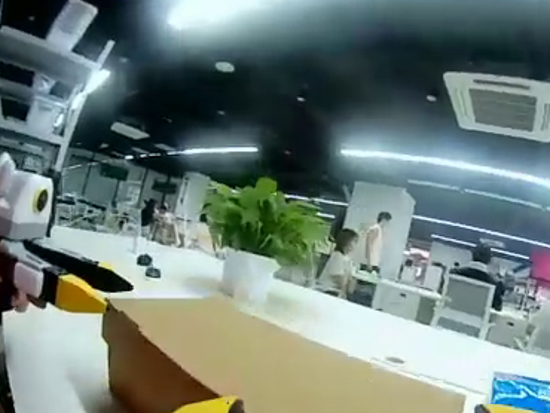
farther from camera: the spot at pixel [541, 400] than the spot at pixel [171, 342]? True or false?
=> false
What distance separates the spot at pixel [309, 112] from the camera?
=> approximately 12.2 ft
Quick check: how far is the spot at pixel [246, 17] from the spot at pixel [449, 127]?
=> approximately 7.5 ft
how far is the spot at pixel [171, 342] from the spot at pixel [541, 400] in real life
=> approximately 0.9 ft
whether the spot at pixel [480, 277] is farther from the viewer than the spot at pixel [269, 317]
True or false?
=> true
So how far away from us is the spot at pixel [246, 17] in this picture?
=> approximately 7.8 ft
